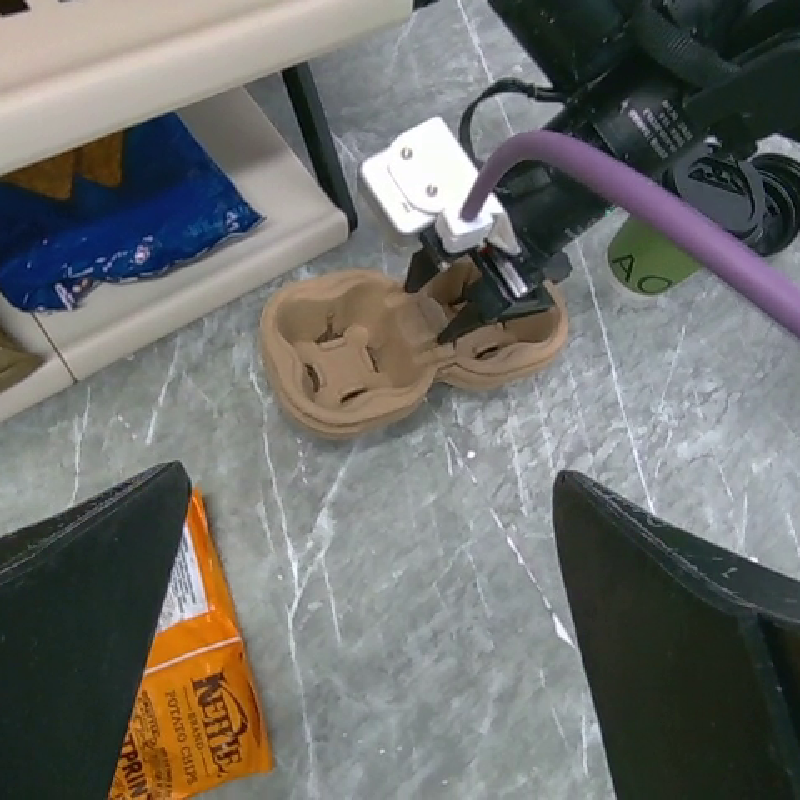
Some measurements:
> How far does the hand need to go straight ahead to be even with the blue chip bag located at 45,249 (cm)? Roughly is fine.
25 centimetres
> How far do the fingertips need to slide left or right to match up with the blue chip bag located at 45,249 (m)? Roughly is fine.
0.21 metres left
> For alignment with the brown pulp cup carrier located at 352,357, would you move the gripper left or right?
left
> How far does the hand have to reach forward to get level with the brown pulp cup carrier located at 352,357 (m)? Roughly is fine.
0.24 metres
